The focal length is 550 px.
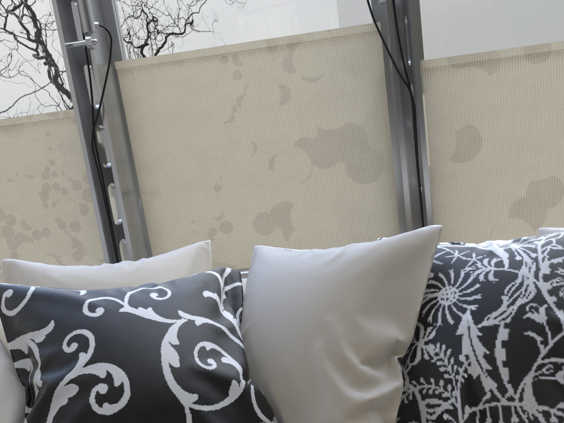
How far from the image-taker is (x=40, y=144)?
2.85 m

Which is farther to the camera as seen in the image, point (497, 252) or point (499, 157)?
point (499, 157)

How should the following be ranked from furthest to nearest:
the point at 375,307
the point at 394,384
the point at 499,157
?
the point at 499,157
the point at 375,307
the point at 394,384

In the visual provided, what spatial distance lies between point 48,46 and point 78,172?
2.15 ft

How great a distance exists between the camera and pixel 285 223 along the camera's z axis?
279cm

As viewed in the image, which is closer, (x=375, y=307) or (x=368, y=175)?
(x=375, y=307)

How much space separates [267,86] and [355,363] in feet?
5.86

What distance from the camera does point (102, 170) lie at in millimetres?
2661

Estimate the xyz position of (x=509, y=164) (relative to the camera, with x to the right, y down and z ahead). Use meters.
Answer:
(1.07, -0.22, 2.58)

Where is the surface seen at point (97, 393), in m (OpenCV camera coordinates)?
(-0.34, 0.33, 1.01)

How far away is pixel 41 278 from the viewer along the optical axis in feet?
4.85

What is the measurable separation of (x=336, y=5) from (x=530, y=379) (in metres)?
2.02

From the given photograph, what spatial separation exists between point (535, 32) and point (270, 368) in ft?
6.90

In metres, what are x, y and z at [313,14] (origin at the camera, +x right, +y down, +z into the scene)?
(0.15, -0.94, 2.60)

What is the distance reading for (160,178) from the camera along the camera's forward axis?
2816mm

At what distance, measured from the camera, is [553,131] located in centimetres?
252

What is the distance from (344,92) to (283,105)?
0.30 m

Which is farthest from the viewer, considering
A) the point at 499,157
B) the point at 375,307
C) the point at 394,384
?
the point at 499,157

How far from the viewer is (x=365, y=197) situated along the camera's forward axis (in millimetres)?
2706

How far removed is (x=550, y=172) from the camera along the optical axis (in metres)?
2.57

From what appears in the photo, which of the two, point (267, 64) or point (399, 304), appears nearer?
point (399, 304)

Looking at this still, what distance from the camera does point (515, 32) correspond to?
8.23 ft

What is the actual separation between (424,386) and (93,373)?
0.65m
